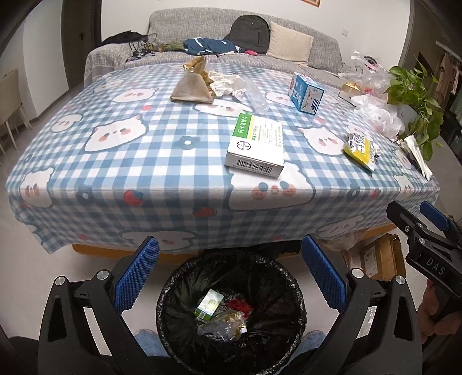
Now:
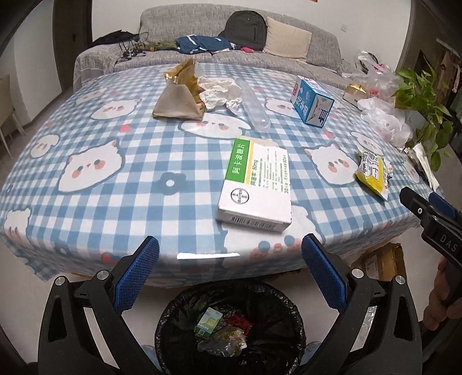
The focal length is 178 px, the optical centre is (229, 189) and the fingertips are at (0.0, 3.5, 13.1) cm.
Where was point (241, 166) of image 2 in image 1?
[245, 129]
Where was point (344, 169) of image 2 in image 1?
[333, 145]
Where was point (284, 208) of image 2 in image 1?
[278, 156]
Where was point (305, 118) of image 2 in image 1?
[300, 106]
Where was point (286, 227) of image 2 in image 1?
[280, 171]
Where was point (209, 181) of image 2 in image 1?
[219, 142]
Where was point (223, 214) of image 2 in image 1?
[230, 159]
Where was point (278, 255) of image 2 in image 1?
[275, 198]
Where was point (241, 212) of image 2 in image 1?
[244, 155]
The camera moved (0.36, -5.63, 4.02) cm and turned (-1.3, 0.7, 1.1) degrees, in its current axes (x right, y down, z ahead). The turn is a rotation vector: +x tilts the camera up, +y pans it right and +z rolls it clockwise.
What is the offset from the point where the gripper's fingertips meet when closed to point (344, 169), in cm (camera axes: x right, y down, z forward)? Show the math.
Same point in image 1: (333, 145)
Lens distortion: too large to triangulate
Depth by eye ≈ 22.3 cm
Right of the camera ≈ 17.0 cm
Down from the camera ≈ -3.0 cm
Offset = (right, down, depth) - fingertips = (17.0, -3.0, 22.3) - (0.0, 3.5, 13.1) = (17.0, -6.5, 9.2) cm
Would the fingertips close on that exact spot? no
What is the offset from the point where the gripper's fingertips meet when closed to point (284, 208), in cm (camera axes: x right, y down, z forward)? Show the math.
Same point in image 1: (278, 156)
Lens distortion: small
Without the rotation = (278, 156) rotated by (1.3, -0.7, -1.1) degrees = (275, 151)
Shift in y = 151 - 208 = -57 px
Pixels from centre = 151 - 189 = -38 px
Depth = (focal length × move down - pixels from centre × move ahead) / shift = (178 × (-5.63) - (-38) × 4.02) / (-57) = (-1002.14 - (-152.76)) / (-57) = -849.38 / (-57) = 14.9 cm
Right of the camera ≈ 4.8 cm
Down from the camera ≈ 1.7 cm
Offset = (right, down, depth) - fingertips = (4.8, 1.7, 14.9) - (0.0, 3.5, 13.1) = (4.8, -1.8, 1.8) cm
Would the fingertips close on that exact spot? no
